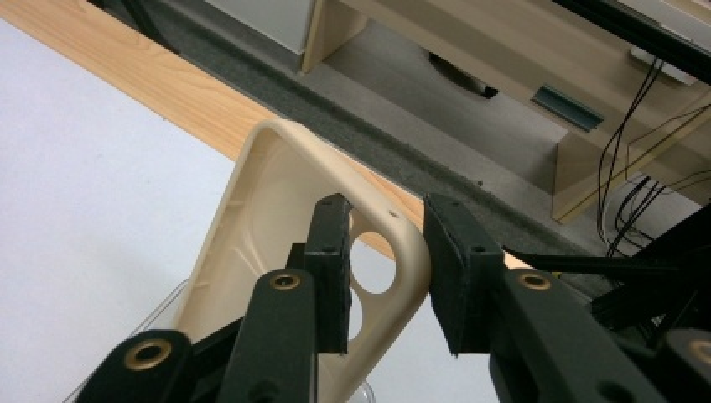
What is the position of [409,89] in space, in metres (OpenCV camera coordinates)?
(0.257, -0.514, 1.665)

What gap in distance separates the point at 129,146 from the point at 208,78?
14.1 centimetres

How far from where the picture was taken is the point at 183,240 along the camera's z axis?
0.251 m

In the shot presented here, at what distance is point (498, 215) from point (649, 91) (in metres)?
0.567

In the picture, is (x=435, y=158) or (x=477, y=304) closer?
(x=477, y=304)

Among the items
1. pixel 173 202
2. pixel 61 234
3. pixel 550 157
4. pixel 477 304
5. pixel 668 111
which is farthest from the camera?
pixel 550 157

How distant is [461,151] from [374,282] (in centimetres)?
132.4

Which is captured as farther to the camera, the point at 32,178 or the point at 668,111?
the point at 668,111

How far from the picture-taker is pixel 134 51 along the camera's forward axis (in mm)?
379

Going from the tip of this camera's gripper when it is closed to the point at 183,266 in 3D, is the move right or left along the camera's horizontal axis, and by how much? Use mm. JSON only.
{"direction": "left", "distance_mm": 122}

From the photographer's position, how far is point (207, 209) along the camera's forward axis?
0.271m

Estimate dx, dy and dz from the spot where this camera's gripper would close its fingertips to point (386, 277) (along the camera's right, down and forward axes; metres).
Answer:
(0.016, 0.051, 0.170)

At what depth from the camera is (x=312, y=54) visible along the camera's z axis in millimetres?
1465

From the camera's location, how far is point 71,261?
22.1cm

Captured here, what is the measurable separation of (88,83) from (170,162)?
0.110 m

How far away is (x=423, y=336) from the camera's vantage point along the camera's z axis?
0.857ft

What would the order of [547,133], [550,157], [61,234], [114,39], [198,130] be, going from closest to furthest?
[61,234] < [198,130] < [114,39] < [550,157] < [547,133]

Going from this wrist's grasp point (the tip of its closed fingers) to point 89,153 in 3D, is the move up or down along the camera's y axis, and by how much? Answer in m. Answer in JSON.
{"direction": "up", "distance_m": 0.044}

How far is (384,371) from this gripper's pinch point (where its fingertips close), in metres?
0.163

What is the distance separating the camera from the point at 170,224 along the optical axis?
255 millimetres

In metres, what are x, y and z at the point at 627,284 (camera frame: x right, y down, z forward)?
(0.799, 0.241, 1.051)

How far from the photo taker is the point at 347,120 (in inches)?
55.45

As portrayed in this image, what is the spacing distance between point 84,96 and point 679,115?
4.349 feet

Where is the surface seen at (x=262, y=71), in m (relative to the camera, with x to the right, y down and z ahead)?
(-0.362, -0.517, 1.437)

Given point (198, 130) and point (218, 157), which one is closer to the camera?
point (218, 157)

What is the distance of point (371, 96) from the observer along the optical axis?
1.547 m

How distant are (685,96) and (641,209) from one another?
1.445 feet
